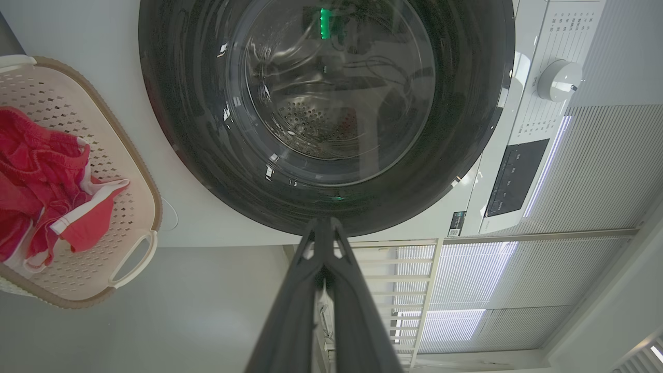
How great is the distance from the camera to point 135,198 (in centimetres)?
44.5

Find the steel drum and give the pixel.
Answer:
(316, 122)

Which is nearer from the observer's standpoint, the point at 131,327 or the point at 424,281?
the point at 131,327

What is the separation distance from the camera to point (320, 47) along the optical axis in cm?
35.9

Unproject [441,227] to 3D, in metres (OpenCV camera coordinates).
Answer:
(0.216, 0.058, 0.496)

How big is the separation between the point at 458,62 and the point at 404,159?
0.161 m

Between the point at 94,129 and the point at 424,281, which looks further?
the point at 424,281

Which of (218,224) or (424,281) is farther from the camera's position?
(424,281)

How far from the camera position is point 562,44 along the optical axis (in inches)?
12.69

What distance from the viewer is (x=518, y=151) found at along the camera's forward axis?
1.326 feet

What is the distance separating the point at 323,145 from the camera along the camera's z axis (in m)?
0.458

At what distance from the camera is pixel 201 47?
0.334 m

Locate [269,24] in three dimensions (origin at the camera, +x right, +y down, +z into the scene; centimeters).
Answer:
(-8.9, -24.5, 34.5)

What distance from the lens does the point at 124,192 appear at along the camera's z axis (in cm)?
43.9

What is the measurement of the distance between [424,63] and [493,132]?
5.84 inches

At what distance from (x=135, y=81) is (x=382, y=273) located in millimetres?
1868

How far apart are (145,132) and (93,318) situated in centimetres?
37.8

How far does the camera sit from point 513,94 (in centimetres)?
35.6
